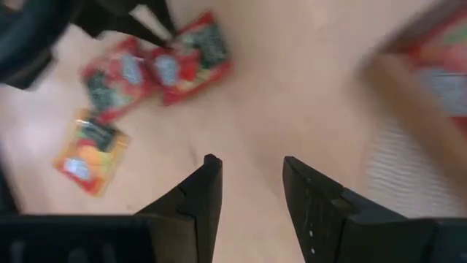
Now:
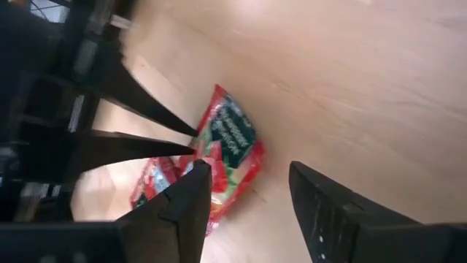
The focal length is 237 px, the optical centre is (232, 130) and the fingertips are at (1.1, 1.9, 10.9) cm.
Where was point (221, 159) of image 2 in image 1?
[198, 61]
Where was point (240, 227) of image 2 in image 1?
[191, 110]
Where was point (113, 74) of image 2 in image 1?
out of view
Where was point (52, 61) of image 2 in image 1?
out of view
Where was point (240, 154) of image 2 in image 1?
[214, 62]
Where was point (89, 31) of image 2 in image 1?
out of view
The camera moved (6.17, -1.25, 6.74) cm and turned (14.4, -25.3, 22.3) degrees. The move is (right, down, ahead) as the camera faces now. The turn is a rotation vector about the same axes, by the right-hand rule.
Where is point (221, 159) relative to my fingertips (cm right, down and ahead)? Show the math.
In image 1: (198, 61)
Lens distortion: small
Corrected for the turn = (198, 61) rotated by (-14.4, 25.3, -22.3) degrees = (290, 118)
Parallax in x = 290 − 221 = 69 px
Pixels from centre = 290 − 232 = 58 px
Depth = (focal length × move right − pixels from centre × move ahead) ÷ parallax = (237 × 6.17 − 58 × 6.74) ÷ 69 = (1462.29 − 390.92) ÷ 69 = 1071.37 ÷ 69 = 15.5 cm
Right of the camera = (x − centre x) × depth ÷ focal length = (221 − 232) × 15.5 ÷ 237 = -0.7 cm
Down from the camera = (y − centre y) × depth ÷ focal length = (159 − 130) × 15.5 ÷ 237 = 1.9 cm
Offset = (right, down, depth) − fingertips = (-0.7, 1.9, 15.5) − (1.1, 1.9, 10.9) = (-1.8, 0.0, 4.6) cm
Between the fingers? no
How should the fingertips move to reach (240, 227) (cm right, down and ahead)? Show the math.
In image 1: (191, 110)
Lens distortion: small
Corrected for the turn = (191, 110) rotated by (-14.4, 25.3, -22.3) degrees = (303, 166)
Parallax in x = 303 − 240 = 63 px
Pixels from centre = 303 − 232 = 71 px
Depth = (focal length × move right − pixels from centre × move ahead) ÷ parallax = (237 × 6.17 − 71 × 6.74) ÷ 63 = (1462.29 − 478.54) ÷ 63 = 983.75 ÷ 63 = 15.6 cm
Right of the camera = (x − centre x) × depth ÷ focal length = (240 − 232) × 15.6 ÷ 237 = 0.5 cm
Down from the camera = (y − centre y) × depth ÷ focal length = (227 − 130) × 15.6 ÷ 237 = 6.4 cm
Offset = (right, down, depth) − fingertips = (0.5, 6.4, 15.6) − (1.1, 1.9, 10.9) = (-0.6, 4.5, 4.7) cm
Between the fingers? no
